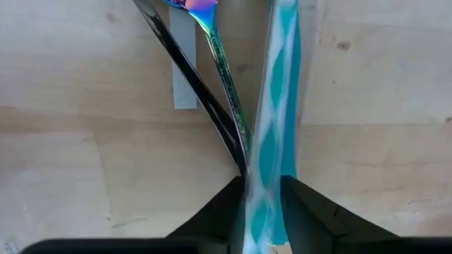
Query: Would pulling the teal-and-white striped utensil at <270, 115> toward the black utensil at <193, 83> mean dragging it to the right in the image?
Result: no
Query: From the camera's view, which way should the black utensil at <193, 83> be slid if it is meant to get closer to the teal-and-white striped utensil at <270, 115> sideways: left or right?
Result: right
